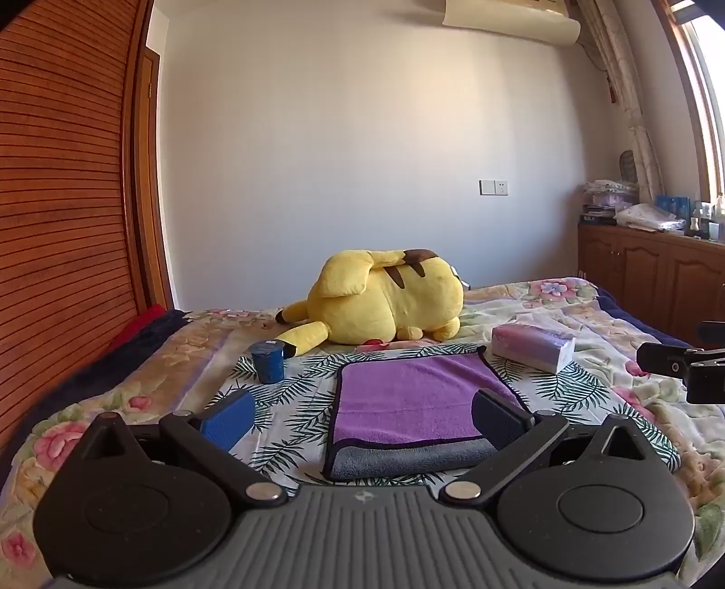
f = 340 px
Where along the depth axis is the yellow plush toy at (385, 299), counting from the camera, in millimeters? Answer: roughly 780 millimeters
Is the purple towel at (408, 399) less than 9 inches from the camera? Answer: no
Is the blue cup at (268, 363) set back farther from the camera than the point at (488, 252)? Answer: no
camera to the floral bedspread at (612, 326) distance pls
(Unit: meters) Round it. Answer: roughly 0.74 meters
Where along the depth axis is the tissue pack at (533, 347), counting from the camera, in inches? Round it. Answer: roughly 22 inches
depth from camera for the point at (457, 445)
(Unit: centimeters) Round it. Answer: roughly 37 centimeters
